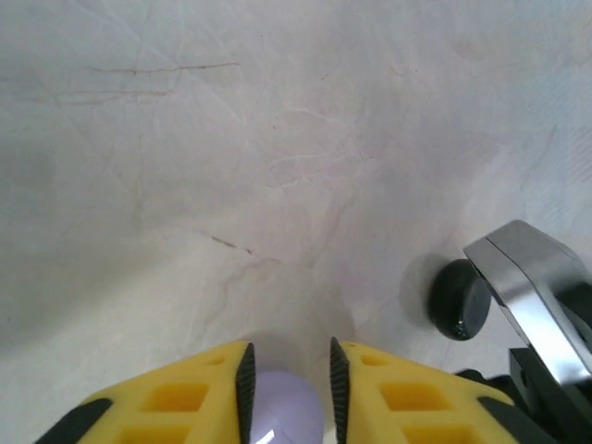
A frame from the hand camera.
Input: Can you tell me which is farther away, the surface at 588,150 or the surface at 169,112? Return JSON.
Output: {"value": "surface at 588,150"}
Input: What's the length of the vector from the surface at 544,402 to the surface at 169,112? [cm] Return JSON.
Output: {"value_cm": 16.6}
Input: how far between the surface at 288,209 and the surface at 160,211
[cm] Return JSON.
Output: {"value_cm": 5.1}
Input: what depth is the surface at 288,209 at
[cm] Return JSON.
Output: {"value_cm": 14.4}
